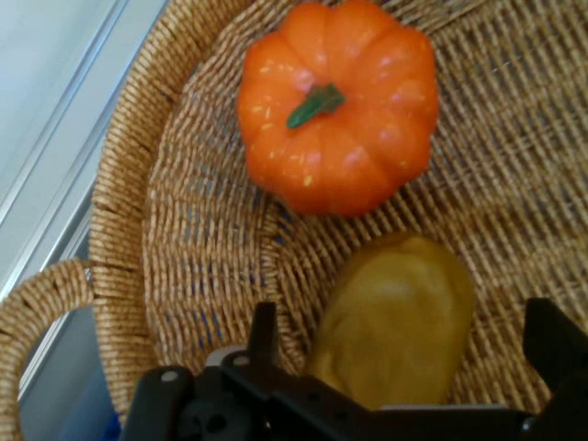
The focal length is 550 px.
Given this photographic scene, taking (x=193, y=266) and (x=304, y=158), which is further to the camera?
(x=193, y=266)

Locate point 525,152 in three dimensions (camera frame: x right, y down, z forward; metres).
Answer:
(0.094, -0.028, 0.229)

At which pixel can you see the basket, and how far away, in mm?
(139, 230), 220 mm

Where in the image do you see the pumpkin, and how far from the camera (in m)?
[340, 105], 0.200 m

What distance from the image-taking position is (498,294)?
225 millimetres

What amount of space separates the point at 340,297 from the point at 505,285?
0.08 m

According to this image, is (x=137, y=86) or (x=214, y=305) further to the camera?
(x=214, y=305)

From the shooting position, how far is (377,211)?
0.24m

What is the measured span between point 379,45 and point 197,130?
0.279ft

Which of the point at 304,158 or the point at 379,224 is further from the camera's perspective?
the point at 379,224

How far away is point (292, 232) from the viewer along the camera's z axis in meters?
0.26

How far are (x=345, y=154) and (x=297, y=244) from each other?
0.218 feet

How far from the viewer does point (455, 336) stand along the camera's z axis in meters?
0.18

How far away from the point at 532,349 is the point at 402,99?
3.66 inches

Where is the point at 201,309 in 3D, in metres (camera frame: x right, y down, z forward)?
(-0.040, 0.039, 0.240)

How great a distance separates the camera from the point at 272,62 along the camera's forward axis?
0.21m

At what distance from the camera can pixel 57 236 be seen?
321 mm

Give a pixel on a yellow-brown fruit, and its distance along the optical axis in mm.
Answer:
(396,317), 183 mm

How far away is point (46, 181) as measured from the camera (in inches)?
12.83

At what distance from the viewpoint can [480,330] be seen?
0.740ft
